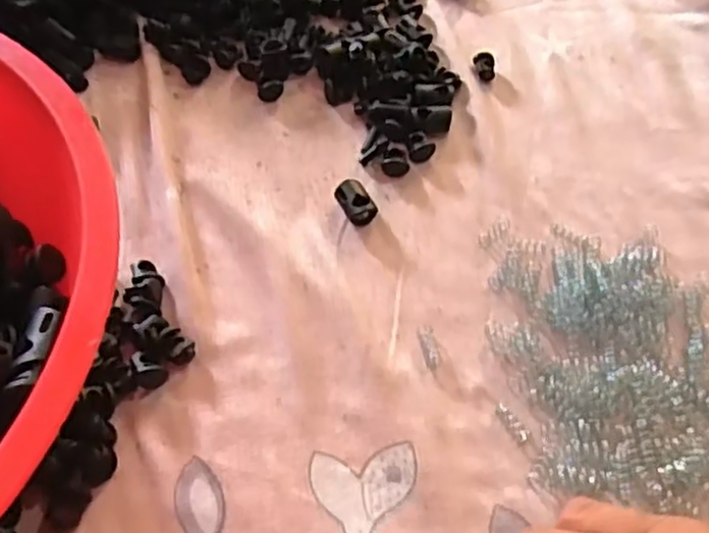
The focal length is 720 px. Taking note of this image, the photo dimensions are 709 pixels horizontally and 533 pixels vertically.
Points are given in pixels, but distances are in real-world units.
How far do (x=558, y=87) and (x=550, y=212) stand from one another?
0.088 meters

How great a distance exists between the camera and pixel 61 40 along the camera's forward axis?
35.4cm

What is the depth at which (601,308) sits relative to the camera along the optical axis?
0.289 metres

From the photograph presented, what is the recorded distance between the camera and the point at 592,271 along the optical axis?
299 millimetres

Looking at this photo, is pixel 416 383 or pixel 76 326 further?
pixel 416 383

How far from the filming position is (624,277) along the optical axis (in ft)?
0.976

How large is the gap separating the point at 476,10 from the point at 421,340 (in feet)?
0.722

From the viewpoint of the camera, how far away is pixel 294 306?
28.9 centimetres

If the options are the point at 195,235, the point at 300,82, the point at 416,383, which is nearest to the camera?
the point at 416,383

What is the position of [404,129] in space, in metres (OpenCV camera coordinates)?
(0.024, -0.065, 0.340)

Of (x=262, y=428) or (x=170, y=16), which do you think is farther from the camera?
(x=170, y=16)

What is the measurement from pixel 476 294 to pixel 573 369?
0.050 metres

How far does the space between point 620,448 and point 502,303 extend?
0.238 feet

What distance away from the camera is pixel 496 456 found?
10.19 inches

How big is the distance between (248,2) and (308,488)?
0.872ft

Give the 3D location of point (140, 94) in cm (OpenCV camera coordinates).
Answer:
(-10.8, -8.7, 36.0)

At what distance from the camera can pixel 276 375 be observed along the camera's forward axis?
275 mm

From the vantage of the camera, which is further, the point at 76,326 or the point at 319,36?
the point at 319,36

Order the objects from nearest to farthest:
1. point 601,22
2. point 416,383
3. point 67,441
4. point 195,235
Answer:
point 67,441 → point 416,383 → point 195,235 → point 601,22

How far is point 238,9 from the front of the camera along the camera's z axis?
0.390 meters

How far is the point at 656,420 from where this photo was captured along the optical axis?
264mm

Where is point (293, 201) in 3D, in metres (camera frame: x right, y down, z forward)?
(-0.027, -0.030, 0.324)

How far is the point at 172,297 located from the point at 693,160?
0.253 m
